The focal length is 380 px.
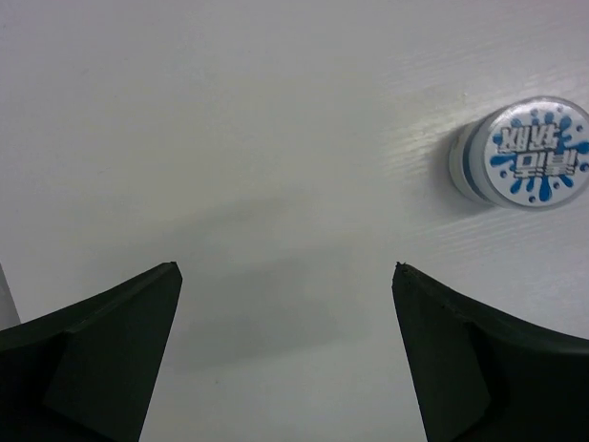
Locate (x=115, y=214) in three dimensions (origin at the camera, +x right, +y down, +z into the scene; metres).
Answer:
(-0.155, -0.006, 0.324)

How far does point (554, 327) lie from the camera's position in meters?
0.277

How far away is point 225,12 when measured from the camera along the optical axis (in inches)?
11.53

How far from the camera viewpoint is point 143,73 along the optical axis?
1.010ft

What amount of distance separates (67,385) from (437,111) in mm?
276

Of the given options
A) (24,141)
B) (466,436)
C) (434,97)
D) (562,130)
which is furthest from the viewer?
(24,141)

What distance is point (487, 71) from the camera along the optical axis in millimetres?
268

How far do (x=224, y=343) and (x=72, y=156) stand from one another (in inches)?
8.24

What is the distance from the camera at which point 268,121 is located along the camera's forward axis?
29.6 cm

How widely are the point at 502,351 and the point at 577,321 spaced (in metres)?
0.273

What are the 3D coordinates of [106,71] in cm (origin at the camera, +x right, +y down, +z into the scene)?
(-15.7, -12.5, 31.3)

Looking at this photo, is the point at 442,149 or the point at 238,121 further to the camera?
the point at 238,121

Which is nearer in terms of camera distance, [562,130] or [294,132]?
[562,130]

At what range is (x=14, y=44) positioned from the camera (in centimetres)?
32.3

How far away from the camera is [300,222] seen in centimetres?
30.0

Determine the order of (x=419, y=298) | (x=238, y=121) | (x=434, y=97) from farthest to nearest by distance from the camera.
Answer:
(x=238, y=121), (x=434, y=97), (x=419, y=298)

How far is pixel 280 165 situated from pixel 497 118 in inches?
6.11

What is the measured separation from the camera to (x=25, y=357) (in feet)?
0.221

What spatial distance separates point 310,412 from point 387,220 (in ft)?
0.575

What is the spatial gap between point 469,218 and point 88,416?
268 mm

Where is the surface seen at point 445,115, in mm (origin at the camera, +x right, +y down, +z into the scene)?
(112, -78, 275)

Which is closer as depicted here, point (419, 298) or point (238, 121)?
point (419, 298)

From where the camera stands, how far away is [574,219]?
268 mm
